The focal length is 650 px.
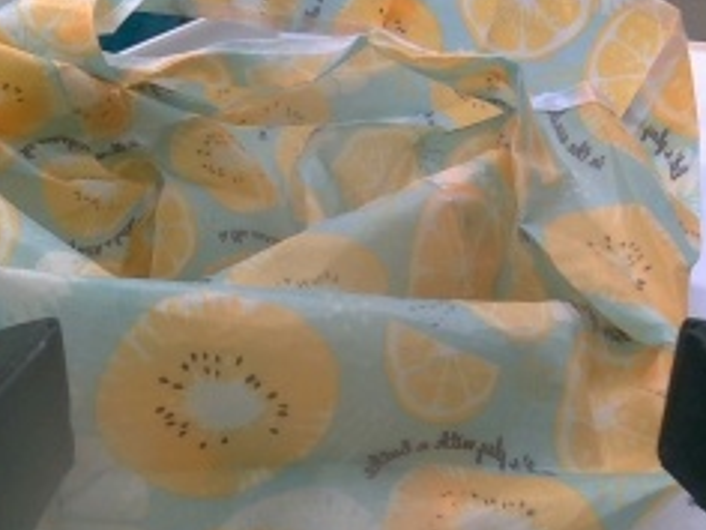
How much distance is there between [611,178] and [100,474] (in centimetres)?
17.4

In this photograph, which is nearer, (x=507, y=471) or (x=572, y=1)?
(x=507, y=471)

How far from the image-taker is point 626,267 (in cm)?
20.2

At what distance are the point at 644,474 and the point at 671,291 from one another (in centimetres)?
6.2

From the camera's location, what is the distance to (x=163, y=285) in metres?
0.131

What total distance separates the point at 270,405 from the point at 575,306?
0.322ft

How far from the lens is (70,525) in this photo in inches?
5.58

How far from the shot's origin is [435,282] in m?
0.199

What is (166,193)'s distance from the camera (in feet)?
0.854

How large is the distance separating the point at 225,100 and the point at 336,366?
0.487ft

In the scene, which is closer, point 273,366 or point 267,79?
point 273,366

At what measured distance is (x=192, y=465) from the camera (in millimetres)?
145

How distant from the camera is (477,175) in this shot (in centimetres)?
20.7

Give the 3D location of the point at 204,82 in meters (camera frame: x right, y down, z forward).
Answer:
(-0.058, -0.071, 0.255)

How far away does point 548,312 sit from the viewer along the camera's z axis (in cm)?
18.1

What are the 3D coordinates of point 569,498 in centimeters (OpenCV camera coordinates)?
(5.3, 5.8, 16.2)

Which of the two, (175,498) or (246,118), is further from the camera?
(246,118)

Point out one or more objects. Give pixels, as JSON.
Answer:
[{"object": "cloth bag", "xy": [270, 288]}]
